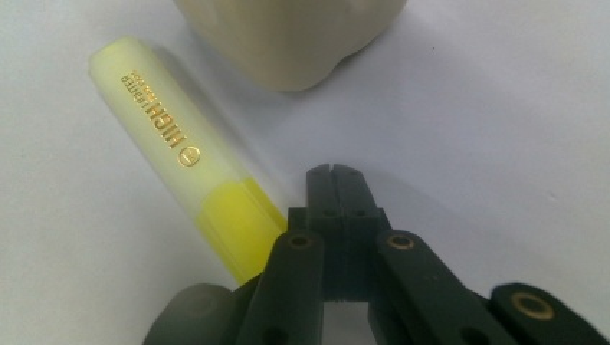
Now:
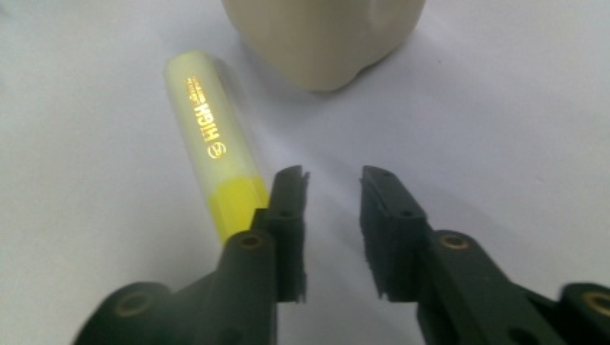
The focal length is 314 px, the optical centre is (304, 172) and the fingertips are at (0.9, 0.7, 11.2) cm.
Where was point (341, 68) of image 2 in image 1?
[315, 63]
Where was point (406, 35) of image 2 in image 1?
[393, 16]
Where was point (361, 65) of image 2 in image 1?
[339, 57]
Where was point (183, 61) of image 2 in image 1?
[114, 53]
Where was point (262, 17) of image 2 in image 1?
[206, 0]
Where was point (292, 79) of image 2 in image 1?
[256, 76]
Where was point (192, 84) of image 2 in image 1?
[133, 80]
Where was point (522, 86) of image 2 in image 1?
[529, 78]
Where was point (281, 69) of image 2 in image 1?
[240, 63]
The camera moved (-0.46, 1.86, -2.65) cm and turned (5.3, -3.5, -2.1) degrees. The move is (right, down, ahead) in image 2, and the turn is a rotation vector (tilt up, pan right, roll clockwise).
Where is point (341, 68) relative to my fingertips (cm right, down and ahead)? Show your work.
Match in image 1: (315, 63)
Lens distortion: small
Without the rotation = (315, 63) rotated by (-5.3, 3.5, 2.1) degrees = (337, 95)
Disparity in y = 95 - 68 = 27 px
Pixels from centre = 95 - 172 = -77 px
Depth = (focal length * move down - pixels from centre * move ahead) / disparity = (314 * 1.86 - (-77) * (-2.65)) / 27 = (584.04 - 204.05) / 27 = 379.99 / 27 = 14.1 cm
Right of the camera = (x - centre x) * depth / focal length = (341 - 304) * 14.1 / 314 = 1.7 cm
Down from the camera = (y - centre y) * depth / focal length = (68 - 172) * 14.1 / 314 = -4.7 cm
Offset = (right, down, depth) - fingertips = (1.7, -4.7, 14.1) - (0.9, 0.7, 11.2) = (0.8, -5.4, 2.9) cm
Between the fingers? no
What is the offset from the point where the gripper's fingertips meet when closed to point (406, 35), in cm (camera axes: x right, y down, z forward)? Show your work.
Match in image 1: (393, 16)
Lens distortion: small
Without the rotation = (393, 16) rotated by (-5.3, 3.5, 2.1) degrees = (415, 52)
Disparity in y = 52 - 35 = 17 px
Pixels from centre = 52 - 172 = -120 px
Depth = (focal length * move down - pixels from centre * move ahead) / disparity = (314 * 1.86 - (-120) * (-2.65)) / 17 = (584.04 - 318) / 17 = 266.04 / 17 = 15.6 cm
Right of the camera = (x - centre x) * depth / focal length = (406 - 304) * 15.6 / 314 = 5.1 cm
Down from the camera = (y - centre y) * depth / focal length = (35 - 172) * 15.6 / 314 = -6.8 cm
Offset = (right, down, depth) - fingertips = (5.1, -6.8, 15.6) - (0.9, 0.7, 11.2) = (4.2, -7.5, 4.4) cm
Between the fingers? no
